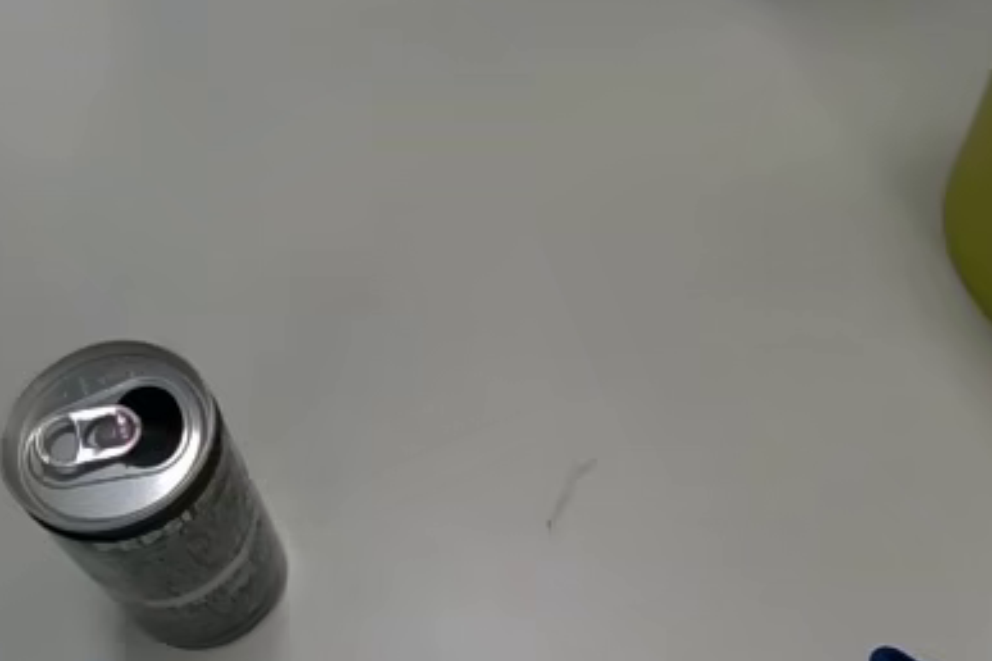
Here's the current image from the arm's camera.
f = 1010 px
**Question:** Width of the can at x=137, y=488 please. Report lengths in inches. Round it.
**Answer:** approx. 2 inches

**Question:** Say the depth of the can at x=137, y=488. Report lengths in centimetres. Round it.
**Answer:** approx. 24 centimetres

